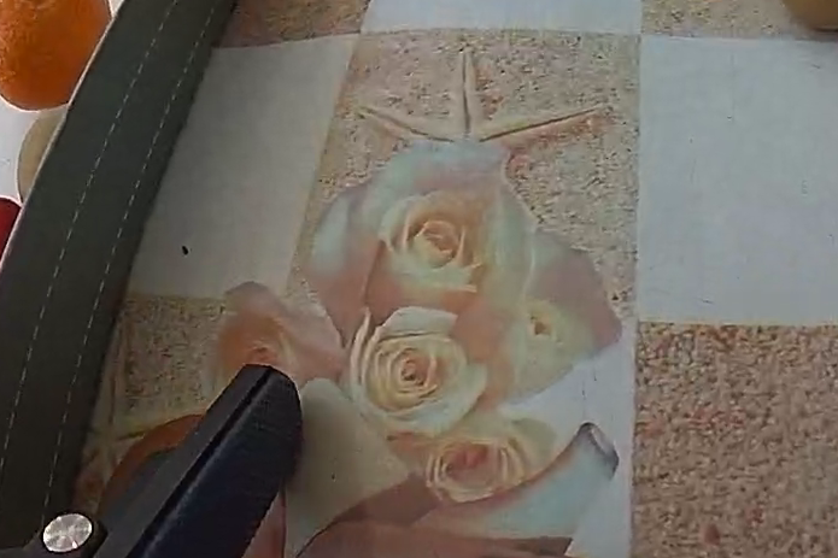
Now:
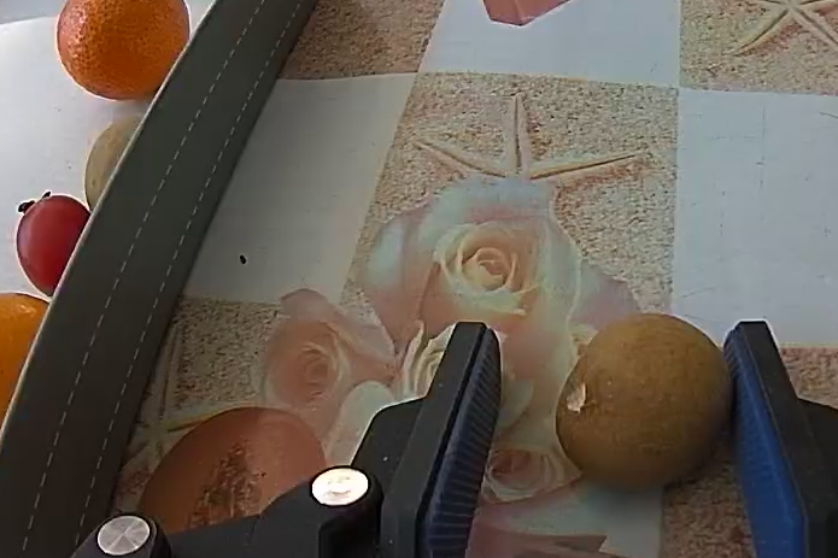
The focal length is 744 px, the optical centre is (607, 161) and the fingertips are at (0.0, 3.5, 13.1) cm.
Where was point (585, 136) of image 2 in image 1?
[539, 91]
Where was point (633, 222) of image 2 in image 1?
[593, 184]
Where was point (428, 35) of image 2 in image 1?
out of view
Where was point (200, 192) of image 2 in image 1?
[136, 180]
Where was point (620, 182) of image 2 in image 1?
[578, 140]
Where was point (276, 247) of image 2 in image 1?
[218, 235]
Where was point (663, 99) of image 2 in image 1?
[624, 47]
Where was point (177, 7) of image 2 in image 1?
out of view
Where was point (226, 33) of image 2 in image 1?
[151, 9]
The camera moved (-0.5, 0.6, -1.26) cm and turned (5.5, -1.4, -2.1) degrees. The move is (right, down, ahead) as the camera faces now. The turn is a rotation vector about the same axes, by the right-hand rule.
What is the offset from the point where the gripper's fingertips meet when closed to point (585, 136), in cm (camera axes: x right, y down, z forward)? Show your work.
Same point in image 1: (539, 91)
Lens distortion: small
With the camera's turn undone = (539, 91) rotated by (-5.5, 1.4, 2.1) degrees = (559, 161)
Shift in x = 559 - 585 = -26 px
Pixels from centre = 559 - 607 = -48 px
Depth = (focal length * move right - pixels from centre * move ahead) / shift = (744 * (-0.5) - (-48) * (-1.26)) / (-26) = (-372 - 60.48) / (-26) = -432.48 / (-26) = 16.6 cm
Right of the camera = (x - centre x) * depth / focal length = (585 - 607) * 16.6 / 744 = -0.5 cm
Down from the camera = (y - centre y) * depth / focal length = (136 - 161) * 16.6 / 744 = -0.6 cm
Offset = (right, down, depth) - fingertips = (-0.5, -0.6, 16.6) - (0.0, 3.5, 13.1) = (-0.5, -4.1, 3.5) cm
Would the fingertips close on that exact spot? no
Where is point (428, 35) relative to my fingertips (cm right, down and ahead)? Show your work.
Same point in image 1: out of view, so can't triangulate
Estimated depth: about 18.6 cm
Right of the camera: about -4.6 cm
Down from the camera: about -3.3 cm
Offset = (right, down, depth) - fingertips = (-4.6, -3.3, 18.6) - (0.0, 3.5, 13.1) = (-4.6, -6.8, 5.5) cm
Would the fingertips close on that exact spot? no
